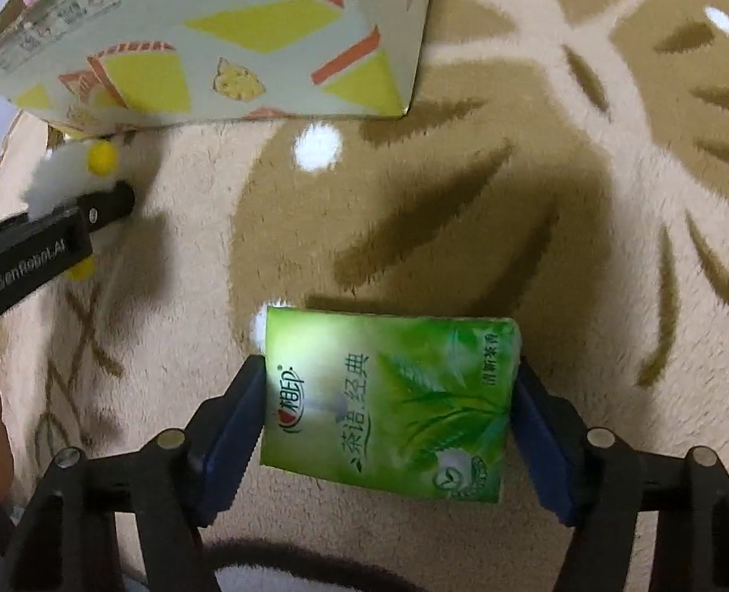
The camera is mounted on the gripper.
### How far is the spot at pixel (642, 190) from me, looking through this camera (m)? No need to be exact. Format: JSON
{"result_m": 0.11}

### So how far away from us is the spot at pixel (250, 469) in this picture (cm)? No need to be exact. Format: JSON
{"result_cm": 14}

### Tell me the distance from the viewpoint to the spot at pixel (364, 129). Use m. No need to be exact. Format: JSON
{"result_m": 0.15}

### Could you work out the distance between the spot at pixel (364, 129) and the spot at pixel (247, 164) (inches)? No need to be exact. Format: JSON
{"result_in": 2}

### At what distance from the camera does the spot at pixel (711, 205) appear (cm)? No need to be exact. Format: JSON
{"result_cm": 10}

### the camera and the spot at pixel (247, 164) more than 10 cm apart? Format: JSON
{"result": true}

